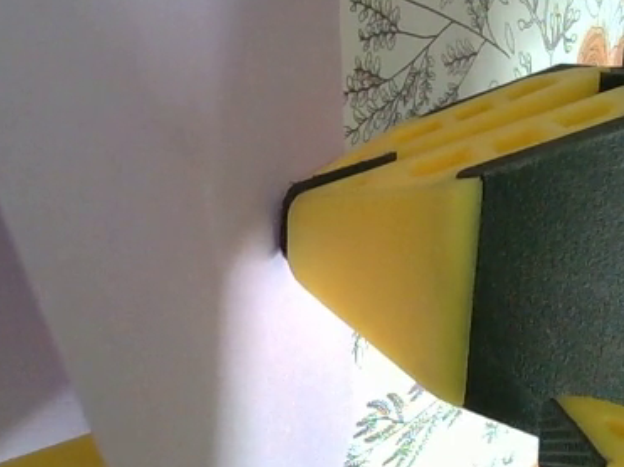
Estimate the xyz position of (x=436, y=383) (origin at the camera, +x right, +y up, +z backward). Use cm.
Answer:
(1.8, -2.2, -9.6)

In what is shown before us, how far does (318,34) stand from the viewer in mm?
133

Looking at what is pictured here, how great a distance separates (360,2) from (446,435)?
0.152 m

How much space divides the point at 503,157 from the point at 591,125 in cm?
1.3

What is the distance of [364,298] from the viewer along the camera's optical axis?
10.4 cm

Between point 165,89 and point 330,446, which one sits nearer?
point 165,89

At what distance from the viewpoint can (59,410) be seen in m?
0.111

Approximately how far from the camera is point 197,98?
0.109 metres

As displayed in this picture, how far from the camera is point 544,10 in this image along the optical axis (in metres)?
0.211

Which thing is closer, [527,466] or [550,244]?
[550,244]

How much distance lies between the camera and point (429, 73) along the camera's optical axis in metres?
0.167

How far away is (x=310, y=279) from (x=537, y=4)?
0.477 ft

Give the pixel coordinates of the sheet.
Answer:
(140, 120)

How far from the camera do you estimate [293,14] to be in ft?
0.411

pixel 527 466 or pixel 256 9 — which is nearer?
pixel 256 9

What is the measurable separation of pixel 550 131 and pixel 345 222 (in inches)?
1.36

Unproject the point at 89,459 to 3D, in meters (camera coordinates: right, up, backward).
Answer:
(-0.025, -0.025, -0.078)

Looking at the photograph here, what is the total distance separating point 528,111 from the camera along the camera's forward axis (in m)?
0.116
